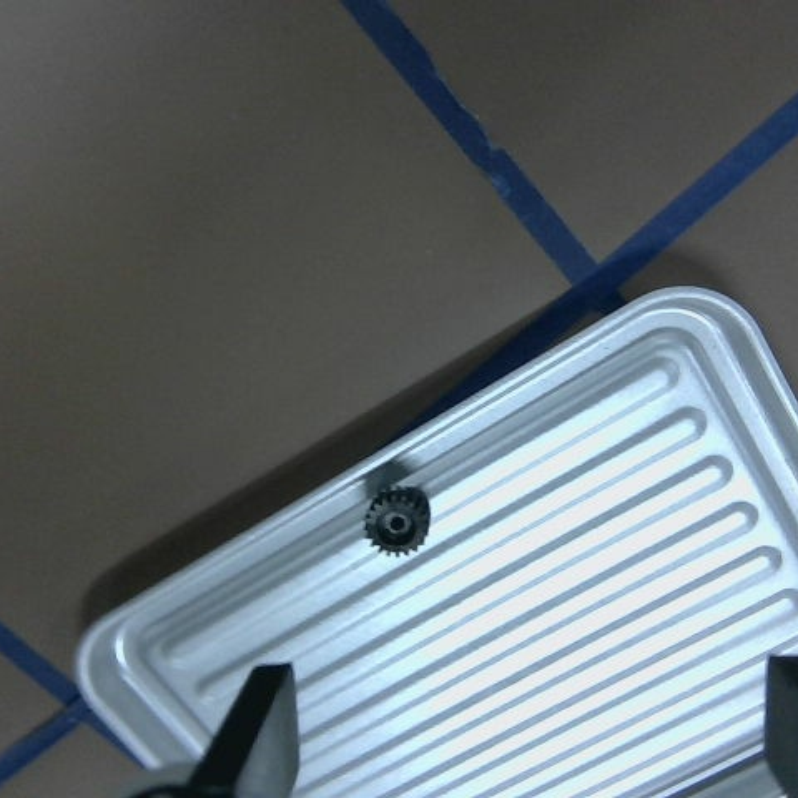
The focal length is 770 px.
<question>Can I get the width of the small black bearing gear at (x=396, y=519)?</question>
<answer>2.0 cm</answer>
